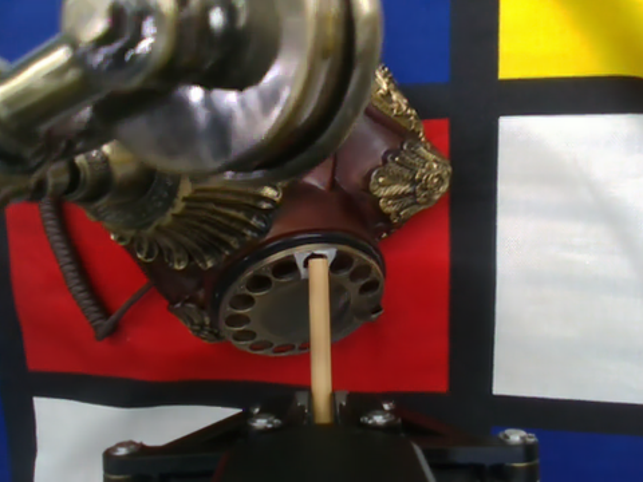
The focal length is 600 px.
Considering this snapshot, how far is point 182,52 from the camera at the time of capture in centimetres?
9.6

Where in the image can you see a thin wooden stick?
(318,334)

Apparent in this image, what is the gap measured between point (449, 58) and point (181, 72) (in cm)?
26.4

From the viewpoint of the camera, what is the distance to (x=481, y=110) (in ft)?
1.108

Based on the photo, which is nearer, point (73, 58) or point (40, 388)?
point (73, 58)

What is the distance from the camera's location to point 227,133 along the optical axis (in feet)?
0.354

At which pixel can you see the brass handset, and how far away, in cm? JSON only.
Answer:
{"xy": [208, 67], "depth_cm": 10.4}

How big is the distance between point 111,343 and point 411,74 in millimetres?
268

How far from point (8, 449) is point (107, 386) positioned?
10.4 cm

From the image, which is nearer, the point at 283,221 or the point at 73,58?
the point at 73,58

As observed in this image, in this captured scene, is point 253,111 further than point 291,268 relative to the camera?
No

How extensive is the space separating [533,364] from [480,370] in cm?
3.2

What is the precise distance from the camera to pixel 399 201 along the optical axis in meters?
0.311

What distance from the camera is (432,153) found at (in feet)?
1.040

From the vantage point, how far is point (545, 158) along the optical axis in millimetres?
336

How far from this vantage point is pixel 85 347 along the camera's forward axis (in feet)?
1.399

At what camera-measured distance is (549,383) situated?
14.32 inches

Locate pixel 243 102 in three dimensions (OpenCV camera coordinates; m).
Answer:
(-0.014, -0.024, 0.106)

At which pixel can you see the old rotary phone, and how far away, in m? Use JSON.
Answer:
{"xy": [348, 181], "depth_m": 0.305}

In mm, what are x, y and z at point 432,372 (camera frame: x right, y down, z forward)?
(69, 82, 377)
